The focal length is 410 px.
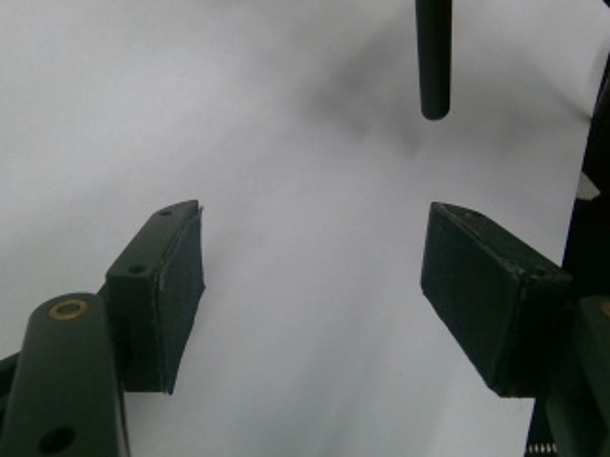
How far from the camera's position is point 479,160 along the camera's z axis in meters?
0.231

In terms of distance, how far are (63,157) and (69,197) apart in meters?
0.014

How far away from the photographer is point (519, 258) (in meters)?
0.069

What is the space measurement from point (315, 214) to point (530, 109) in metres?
0.190

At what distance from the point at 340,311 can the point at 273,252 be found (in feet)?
0.111

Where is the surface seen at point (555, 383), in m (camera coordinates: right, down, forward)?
(0.038, 0.024, 0.067)

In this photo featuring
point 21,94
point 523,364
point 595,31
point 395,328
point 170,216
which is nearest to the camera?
point 523,364

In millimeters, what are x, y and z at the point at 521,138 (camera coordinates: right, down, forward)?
(129, -54, 258)

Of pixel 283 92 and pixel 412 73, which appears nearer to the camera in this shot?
pixel 283 92

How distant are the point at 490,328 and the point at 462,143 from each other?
177mm

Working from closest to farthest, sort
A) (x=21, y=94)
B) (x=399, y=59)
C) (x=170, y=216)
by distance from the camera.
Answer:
(x=170, y=216), (x=21, y=94), (x=399, y=59)

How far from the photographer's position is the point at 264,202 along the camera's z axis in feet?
0.516

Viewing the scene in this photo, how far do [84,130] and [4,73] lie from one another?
0.031 m

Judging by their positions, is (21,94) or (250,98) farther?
(250,98)

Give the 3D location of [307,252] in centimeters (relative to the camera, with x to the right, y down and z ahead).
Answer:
(0.1, 0.9, 15.9)

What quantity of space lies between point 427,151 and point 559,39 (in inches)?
8.06

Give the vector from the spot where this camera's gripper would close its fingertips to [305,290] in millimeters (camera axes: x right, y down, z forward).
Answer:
(-1, 16, 40)

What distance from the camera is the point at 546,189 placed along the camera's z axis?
251 millimetres

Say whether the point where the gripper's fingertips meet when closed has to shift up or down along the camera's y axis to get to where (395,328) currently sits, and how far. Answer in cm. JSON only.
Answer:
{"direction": "down", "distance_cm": 3.3}

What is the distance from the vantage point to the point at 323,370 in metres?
0.146

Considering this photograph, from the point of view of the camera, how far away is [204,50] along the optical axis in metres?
0.168

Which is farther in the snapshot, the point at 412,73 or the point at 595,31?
the point at 595,31

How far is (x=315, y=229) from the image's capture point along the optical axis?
0.539 feet

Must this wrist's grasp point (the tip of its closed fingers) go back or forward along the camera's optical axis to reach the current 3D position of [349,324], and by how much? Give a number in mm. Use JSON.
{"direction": "forward", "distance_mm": 44}

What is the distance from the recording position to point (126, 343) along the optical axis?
2.80 inches

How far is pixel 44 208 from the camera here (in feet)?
0.391

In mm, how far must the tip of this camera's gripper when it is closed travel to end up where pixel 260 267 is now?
39
